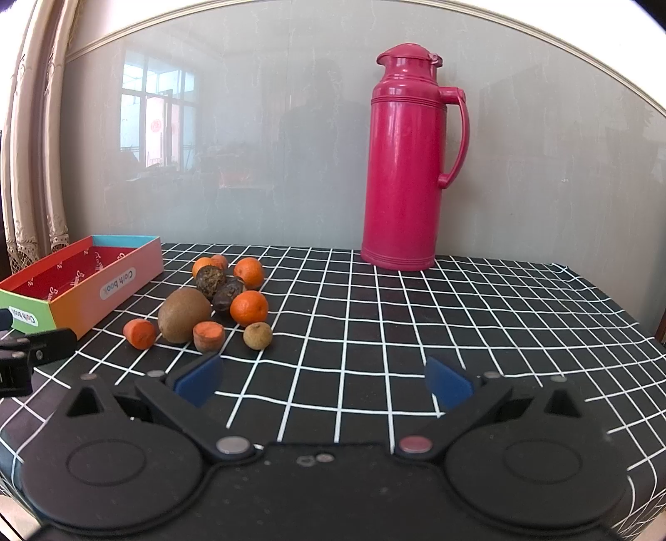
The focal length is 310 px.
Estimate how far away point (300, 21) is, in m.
0.446
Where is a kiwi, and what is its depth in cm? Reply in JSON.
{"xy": [186, 307], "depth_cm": 27.9}
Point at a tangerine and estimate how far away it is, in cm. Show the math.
Position in the image: (248, 308)
Endpoints: (230, 313), (267, 302)
Size in the image = √((267 − 230)² + (313 − 302)²) = 39 px
Actual size ≈ 4.1 cm
Depth = focal length × actual size / size in the image = 310 × 4.1 / 39 = 32.6 cm
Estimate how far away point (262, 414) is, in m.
0.214
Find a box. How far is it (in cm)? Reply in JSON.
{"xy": [75, 291], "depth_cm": 25.5}
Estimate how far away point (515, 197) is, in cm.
54.6
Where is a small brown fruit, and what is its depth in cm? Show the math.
Position in the image: (257, 335)
Endpoints: (243, 339), (272, 333)
Size in the image = √((272 − 243)² + (339 − 333)²) = 30 px
Actual size ≈ 2.8 cm
Depth = focal length × actual size / size in the image = 310 × 2.8 / 30 = 28.9 cm
